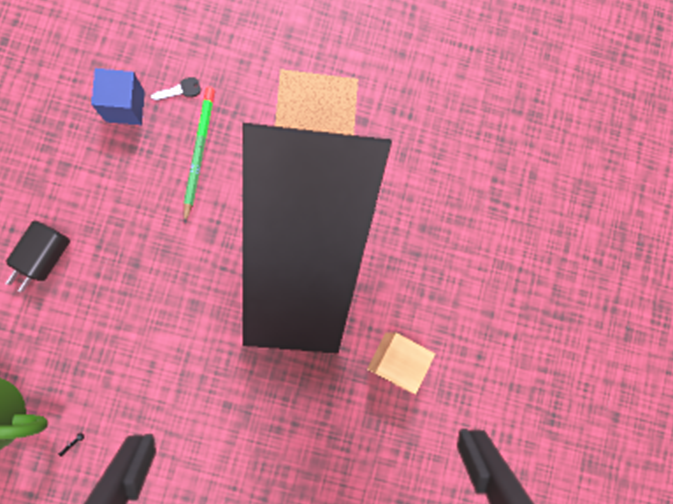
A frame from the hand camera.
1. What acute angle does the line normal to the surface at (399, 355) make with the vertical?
0 degrees
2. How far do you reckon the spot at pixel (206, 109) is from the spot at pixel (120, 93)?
8 cm
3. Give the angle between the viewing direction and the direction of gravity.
12 degrees
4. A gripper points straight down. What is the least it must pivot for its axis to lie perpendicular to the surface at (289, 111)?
0 degrees
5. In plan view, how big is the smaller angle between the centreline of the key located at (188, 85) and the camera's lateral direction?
17 degrees
